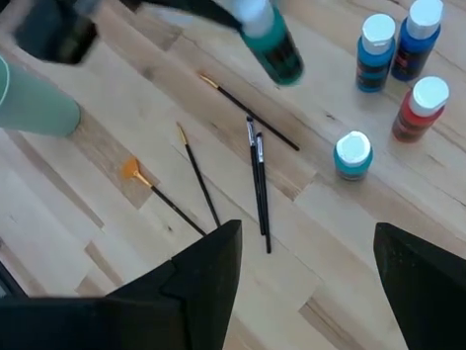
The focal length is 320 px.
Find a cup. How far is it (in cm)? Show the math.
Location: (18, 94)
Edge pixels: (14, 129), (25, 70)
Size in the image = sqrt((25 - 14)^2 + (129 - 70)^2) = 60 px
Actual size ≈ 6.9 cm
Depth = focal length * actual size / size in the image = 320 * 6.9 / 60 = 36.8 cm
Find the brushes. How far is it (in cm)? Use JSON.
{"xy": [259, 183], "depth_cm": 36.9}
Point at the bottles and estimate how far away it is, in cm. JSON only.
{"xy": [352, 156], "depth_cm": 25.7}
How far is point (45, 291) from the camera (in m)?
0.42
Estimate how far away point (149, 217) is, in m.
0.40
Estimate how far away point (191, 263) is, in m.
0.07
